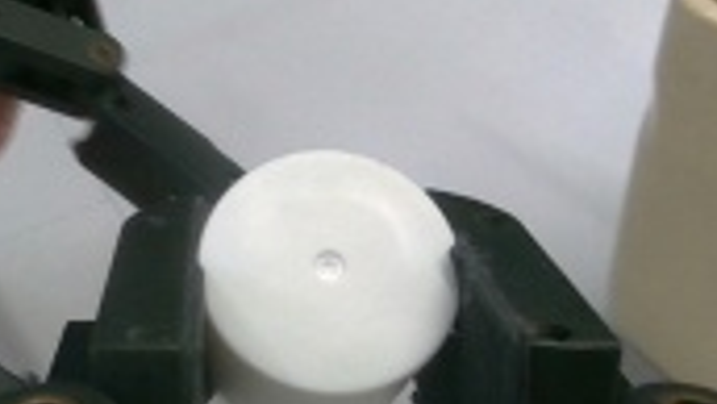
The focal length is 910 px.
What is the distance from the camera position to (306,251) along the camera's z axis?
0.09m

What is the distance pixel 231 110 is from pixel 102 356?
303mm

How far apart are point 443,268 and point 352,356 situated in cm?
1.4

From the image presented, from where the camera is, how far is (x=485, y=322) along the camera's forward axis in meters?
0.09

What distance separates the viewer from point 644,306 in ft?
0.82

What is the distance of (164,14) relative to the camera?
0.43 m

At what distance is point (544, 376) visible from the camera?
77 millimetres

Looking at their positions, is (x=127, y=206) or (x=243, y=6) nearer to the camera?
(x=127, y=206)

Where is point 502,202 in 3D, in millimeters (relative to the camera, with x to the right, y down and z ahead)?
(48, 0, 323)

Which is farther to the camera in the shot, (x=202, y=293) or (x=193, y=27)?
(x=193, y=27)

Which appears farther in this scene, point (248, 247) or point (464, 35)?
point (464, 35)

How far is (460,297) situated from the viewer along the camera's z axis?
94 millimetres

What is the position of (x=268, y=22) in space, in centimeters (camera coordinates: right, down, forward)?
(-4.3, -8.4, 42.4)

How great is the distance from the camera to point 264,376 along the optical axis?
0.09 m

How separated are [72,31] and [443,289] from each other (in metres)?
0.11

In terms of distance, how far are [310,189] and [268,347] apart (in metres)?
0.02

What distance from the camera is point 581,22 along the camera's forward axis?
41.5 cm

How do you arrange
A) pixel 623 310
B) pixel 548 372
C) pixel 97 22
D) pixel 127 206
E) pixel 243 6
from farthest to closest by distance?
pixel 243 6 → pixel 127 206 → pixel 623 310 → pixel 97 22 → pixel 548 372

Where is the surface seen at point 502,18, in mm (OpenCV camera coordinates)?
(62, -82, 419)

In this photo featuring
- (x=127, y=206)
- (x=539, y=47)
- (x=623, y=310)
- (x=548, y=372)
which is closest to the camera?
(x=548, y=372)

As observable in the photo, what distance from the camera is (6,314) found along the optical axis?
0.28 metres

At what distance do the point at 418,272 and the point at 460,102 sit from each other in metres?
0.28

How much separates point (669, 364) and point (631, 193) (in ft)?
0.16
